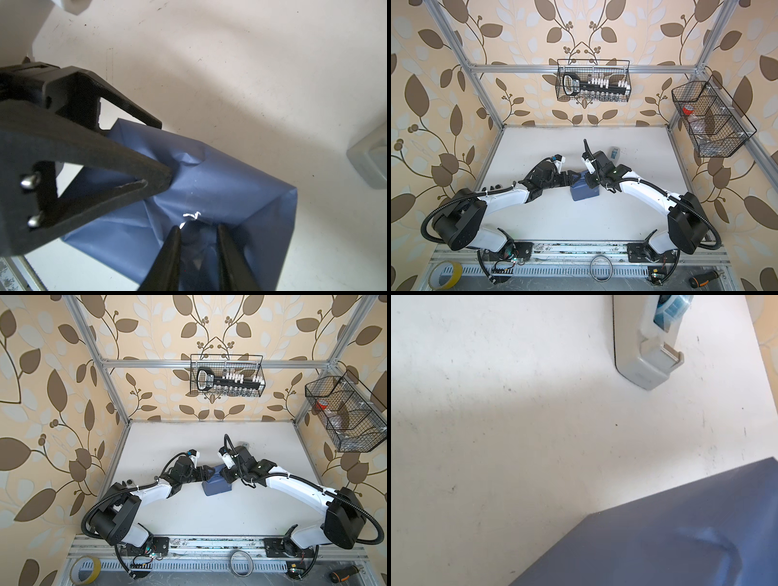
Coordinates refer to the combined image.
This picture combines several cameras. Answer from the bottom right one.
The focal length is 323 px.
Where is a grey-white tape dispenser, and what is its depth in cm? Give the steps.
Pixel: (649, 317)
Endpoints: (612, 313), (684, 313)
Size in pixels = 684 − 612 = 72 px
Actual size ≈ 6.4 cm
Distance from the camera = focal length × actual size ÷ size in pixels = 323 × 6.4 ÷ 72 = 28.7 cm
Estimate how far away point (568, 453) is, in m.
0.225
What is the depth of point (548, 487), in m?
0.208
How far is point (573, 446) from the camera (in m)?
0.230
